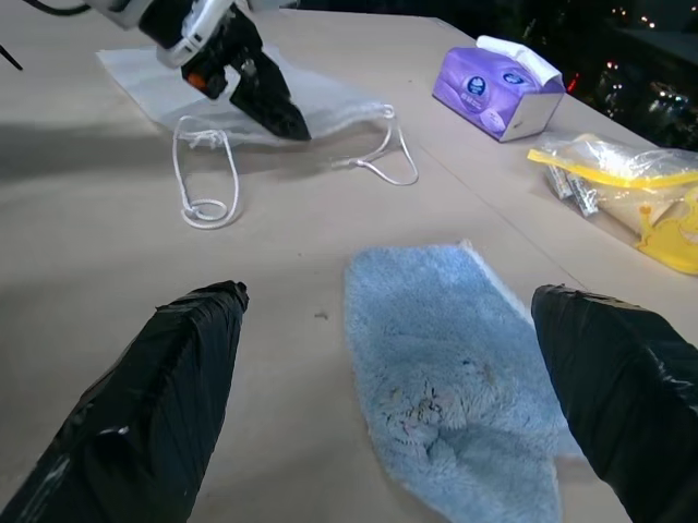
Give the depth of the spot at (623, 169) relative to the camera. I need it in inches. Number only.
15.0
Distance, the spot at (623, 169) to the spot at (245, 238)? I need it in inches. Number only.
13.2
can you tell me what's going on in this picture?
two black-wrapped gripper fingers reach over a pale table with a fluffy blue cloth, a white bag with drawstrings under another robot arm, a purple tissue pack and a clear plastic bag with a yellow strip.
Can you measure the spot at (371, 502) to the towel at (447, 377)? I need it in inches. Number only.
2.6
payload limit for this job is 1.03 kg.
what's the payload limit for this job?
1.03 kg
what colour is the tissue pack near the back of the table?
mostly purple
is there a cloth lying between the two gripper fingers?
yes, there is
